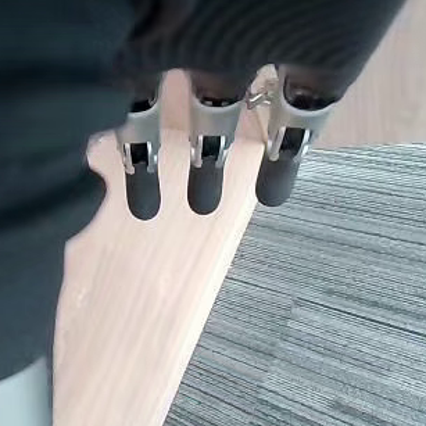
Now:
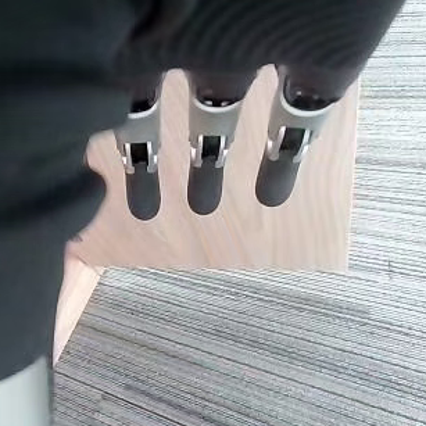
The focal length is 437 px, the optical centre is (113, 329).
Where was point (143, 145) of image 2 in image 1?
on the gripper
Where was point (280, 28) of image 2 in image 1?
on the gripper
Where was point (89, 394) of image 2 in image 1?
[277, 301]
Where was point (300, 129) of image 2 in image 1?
on the gripper
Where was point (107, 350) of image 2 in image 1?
[294, 250]
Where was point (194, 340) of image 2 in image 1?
[417, 234]
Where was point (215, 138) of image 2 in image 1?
on the gripper
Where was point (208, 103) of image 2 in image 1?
on the gripper
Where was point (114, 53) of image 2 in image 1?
on the gripper
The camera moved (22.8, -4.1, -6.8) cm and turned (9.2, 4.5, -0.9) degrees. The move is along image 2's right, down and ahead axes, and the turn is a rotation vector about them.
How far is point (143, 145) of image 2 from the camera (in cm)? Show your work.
Same point in image 1: it moves with the camera, so can't triangulate
Depth by eye ~ 15.7 cm
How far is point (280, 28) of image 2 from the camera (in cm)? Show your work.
Same point in image 1: it moves with the camera, so can't triangulate
Depth by eye ~ 6.5 cm
